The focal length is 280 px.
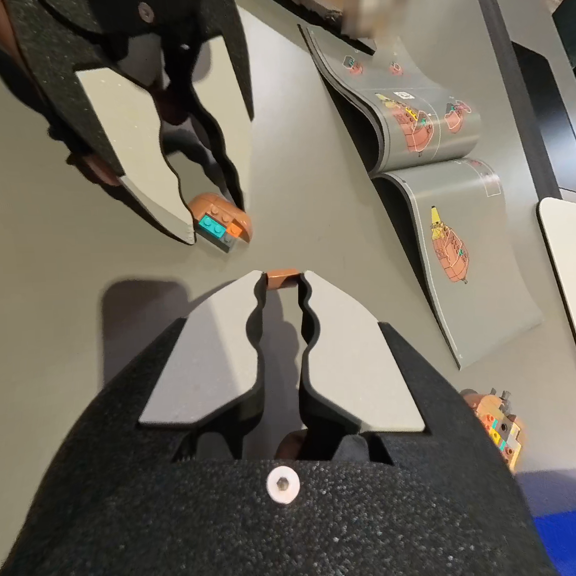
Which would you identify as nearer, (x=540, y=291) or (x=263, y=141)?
(x=263, y=141)

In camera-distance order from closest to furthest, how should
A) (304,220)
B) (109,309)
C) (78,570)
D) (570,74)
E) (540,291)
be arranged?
(78,570)
(109,309)
(304,220)
(540,291)
(570,74)

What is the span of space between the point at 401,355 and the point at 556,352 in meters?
0.300

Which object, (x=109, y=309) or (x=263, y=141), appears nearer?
(x=109, y=309)

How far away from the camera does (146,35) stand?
13.5cm

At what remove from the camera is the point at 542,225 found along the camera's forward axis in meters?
0.320

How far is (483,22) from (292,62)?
36.2 cm

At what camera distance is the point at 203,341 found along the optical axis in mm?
85

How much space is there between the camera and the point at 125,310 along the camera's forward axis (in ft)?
0.525

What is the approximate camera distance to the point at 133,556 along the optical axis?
0.040 m

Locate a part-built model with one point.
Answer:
(492,422)

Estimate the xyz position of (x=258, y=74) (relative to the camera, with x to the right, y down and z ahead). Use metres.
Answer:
(-0.026, -0.187, 0.244)

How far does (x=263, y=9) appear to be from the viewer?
267mm

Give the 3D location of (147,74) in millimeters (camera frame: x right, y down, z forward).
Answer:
(-77, -117, 151)

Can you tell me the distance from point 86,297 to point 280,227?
0.133m

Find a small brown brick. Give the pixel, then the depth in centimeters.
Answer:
[282, 279], 14.0 centimeters

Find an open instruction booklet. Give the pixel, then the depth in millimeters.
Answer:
(435, 183), 244 millimeters

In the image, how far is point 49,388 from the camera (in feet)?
0.455

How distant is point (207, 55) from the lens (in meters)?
0.138

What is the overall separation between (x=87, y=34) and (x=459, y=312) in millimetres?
291
